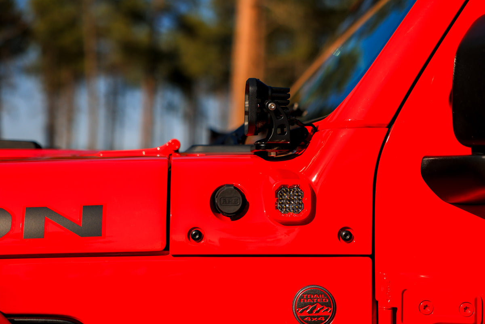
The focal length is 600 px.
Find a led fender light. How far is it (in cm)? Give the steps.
Pixel: (288, 199)
Edge pixels: (266, 177), (311, 221)
Size in the image = sqrt((311 - 266)^2 + (221 - 177)^2) = 63 px
Physical size ≈ 9.9 cm
Depth = focal length * physical size / size in the image = 600 * 9.9 / 63 = 94.3 cm
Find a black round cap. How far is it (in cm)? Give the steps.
Pixel: (230, 200)
Edge pixels: (220, 188), (239, 212)
Size in the image = sqrt((239 - 220)^2 + (212 - 188)^2) = 31 px
Physical size ≈ 4.9 cm
Depth = focal length * physical size / size in the image = 600 * 4.9 / 31 = 94.8 cm
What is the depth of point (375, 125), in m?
0.98
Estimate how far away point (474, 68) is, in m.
0.86
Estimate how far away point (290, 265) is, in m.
0.95
